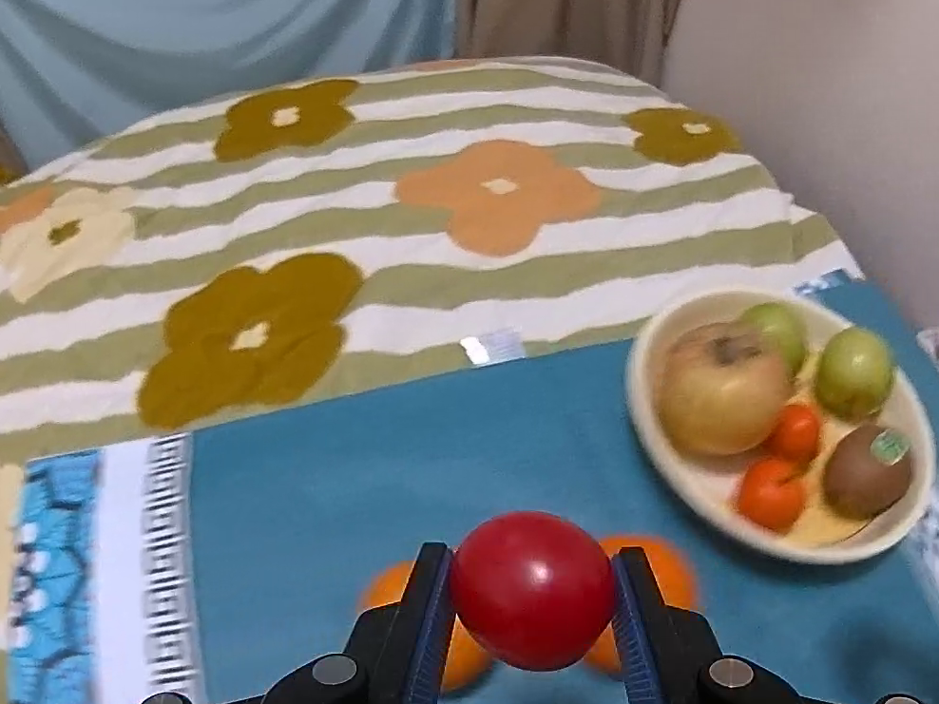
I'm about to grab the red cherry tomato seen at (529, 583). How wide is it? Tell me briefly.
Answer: 0.032 m wide.
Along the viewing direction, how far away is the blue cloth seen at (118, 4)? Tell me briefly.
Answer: 0.834 m.
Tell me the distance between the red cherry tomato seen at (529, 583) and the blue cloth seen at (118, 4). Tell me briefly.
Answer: approx 1.553 m
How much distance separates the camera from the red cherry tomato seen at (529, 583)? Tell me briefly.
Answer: Roughly 0.103 m from the viewpoint.
